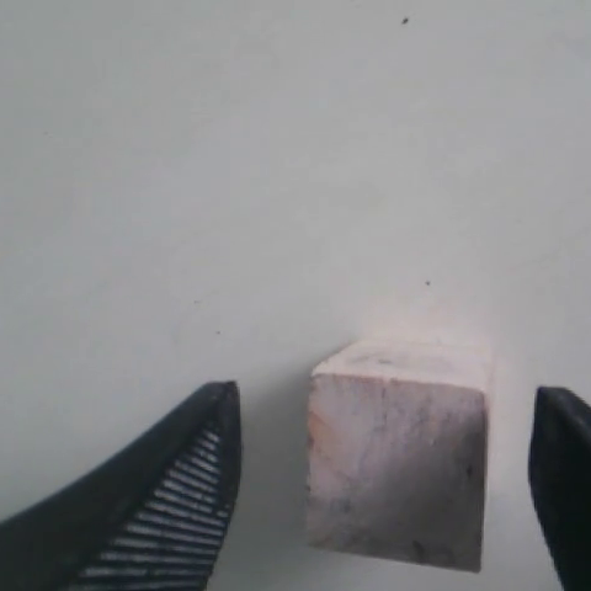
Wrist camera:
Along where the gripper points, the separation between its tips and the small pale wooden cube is 0.005 m.
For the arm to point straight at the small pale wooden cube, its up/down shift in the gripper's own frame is 0.001 m up.
